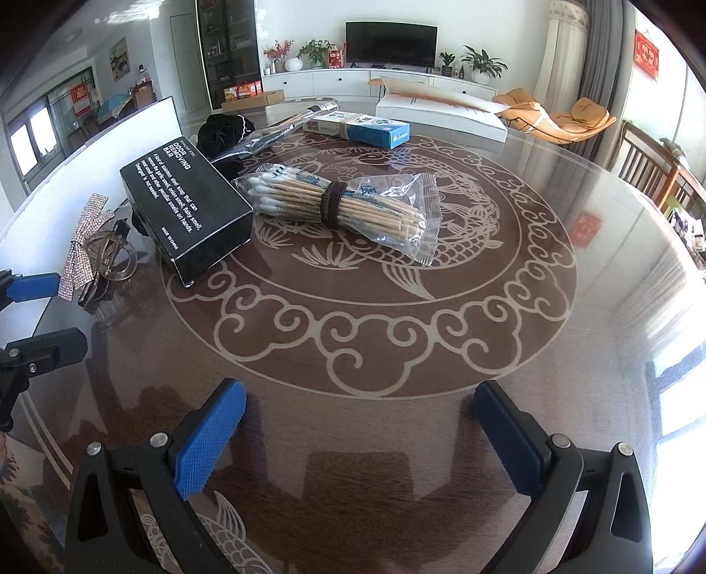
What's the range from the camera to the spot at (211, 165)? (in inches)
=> around 5.7 inches
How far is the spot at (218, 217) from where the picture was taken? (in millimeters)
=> around 134 millimeters
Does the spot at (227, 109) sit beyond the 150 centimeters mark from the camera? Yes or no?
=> yes
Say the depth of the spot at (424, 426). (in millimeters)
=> around 106 millimeters
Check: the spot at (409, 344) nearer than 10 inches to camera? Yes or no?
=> yes
